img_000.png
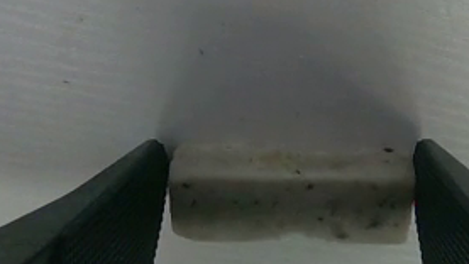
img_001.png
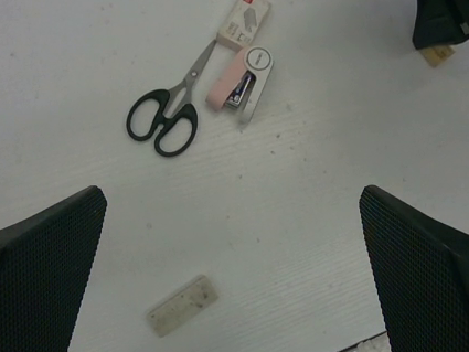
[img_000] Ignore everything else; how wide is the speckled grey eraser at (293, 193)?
~1.8 cm
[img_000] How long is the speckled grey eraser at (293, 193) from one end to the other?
~5.2 cm
